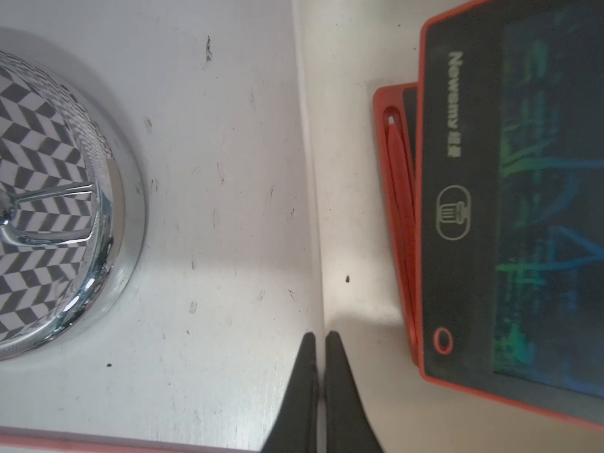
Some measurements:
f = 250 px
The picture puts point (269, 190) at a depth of 0.164 meters.
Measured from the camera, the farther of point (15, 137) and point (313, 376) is point (15, 137).
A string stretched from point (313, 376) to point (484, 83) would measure 0.121 meters.
